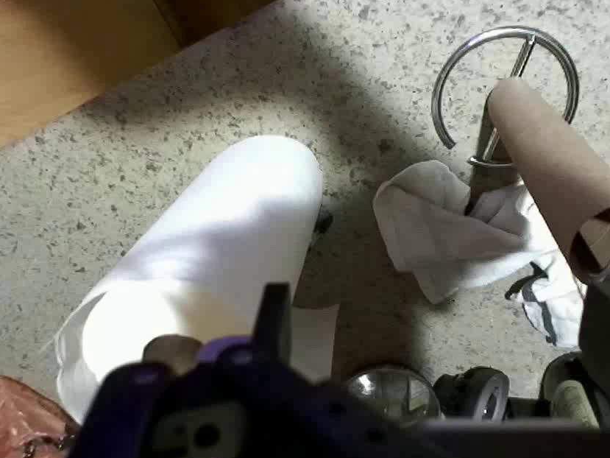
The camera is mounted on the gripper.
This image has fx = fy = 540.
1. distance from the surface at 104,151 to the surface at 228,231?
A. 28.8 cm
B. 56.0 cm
A
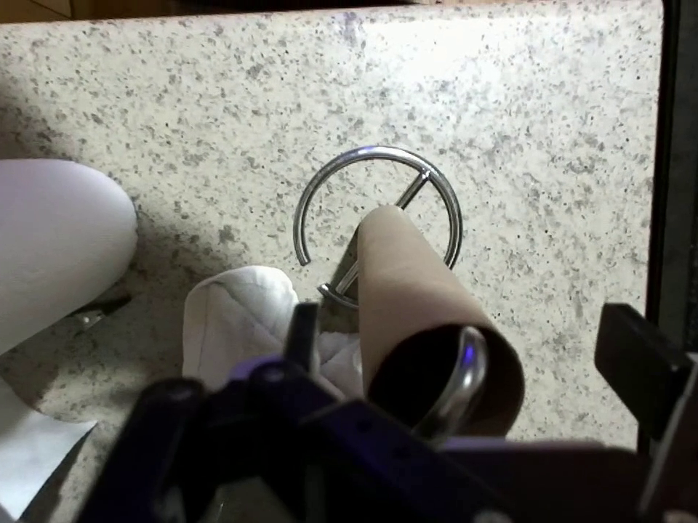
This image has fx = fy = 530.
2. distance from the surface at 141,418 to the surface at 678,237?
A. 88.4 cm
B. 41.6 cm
B
